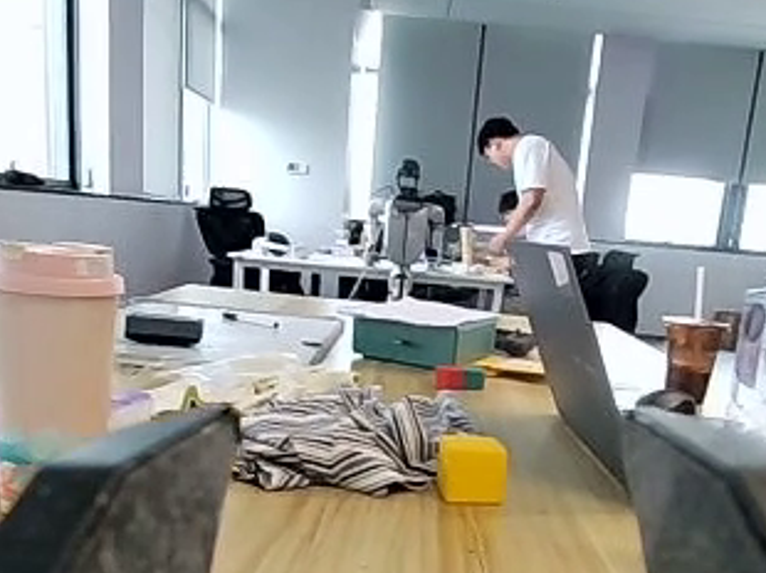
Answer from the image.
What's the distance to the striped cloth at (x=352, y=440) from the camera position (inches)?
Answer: 23.7 in
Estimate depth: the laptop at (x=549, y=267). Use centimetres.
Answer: 70.4 cm
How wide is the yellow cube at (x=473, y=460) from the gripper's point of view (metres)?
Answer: 0.051 m
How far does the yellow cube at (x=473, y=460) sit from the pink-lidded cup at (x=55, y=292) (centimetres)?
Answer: 31.3 cm
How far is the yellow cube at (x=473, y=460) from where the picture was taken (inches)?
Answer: 22.3 in
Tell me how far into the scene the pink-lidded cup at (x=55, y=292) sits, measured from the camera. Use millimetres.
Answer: 481 mm
